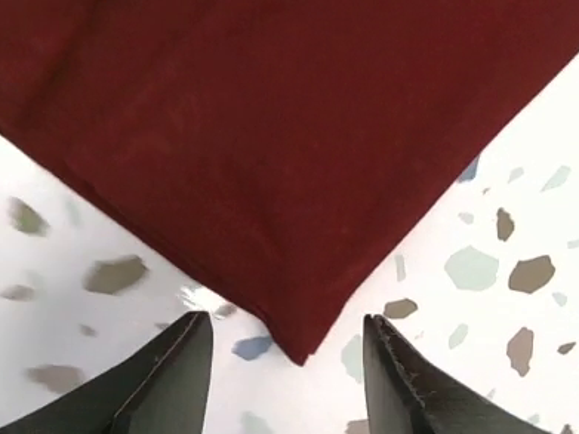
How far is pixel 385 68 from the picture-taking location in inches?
7.91

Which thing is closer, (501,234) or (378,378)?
(378,378)

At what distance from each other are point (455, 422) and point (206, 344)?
2.99 inches

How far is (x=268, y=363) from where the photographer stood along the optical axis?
0.713 ft

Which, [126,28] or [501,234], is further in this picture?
[501,234]

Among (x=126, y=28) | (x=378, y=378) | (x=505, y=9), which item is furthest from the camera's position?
(x=505, y=9)

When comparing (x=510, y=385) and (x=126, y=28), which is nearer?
(x=126, y=28)

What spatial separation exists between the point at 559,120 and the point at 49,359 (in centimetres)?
20.6

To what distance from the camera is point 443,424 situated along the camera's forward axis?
0.078 metres

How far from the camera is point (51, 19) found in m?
0.176

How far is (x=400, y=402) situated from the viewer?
0.089 metres

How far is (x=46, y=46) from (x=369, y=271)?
0.132 m

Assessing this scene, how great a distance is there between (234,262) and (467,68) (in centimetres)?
10.9

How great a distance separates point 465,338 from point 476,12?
0.413ft

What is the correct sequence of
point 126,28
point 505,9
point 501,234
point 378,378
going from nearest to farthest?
1. point 378,378
2. point 126,28
3. point 505,9
4. point 501,234

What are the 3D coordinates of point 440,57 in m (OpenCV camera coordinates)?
(0.054, -0.057, 0.203)

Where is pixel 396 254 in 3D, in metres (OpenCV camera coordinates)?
(0.041, 0.014, 0.218)

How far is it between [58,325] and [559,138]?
19.7 centimetres

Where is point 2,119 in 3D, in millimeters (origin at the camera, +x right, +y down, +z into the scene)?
(-87, -30, 180)

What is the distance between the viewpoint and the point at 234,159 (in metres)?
0.198

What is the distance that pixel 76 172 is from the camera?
7.42 inches

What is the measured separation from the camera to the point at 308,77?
0.645 ft

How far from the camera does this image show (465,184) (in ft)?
0.711
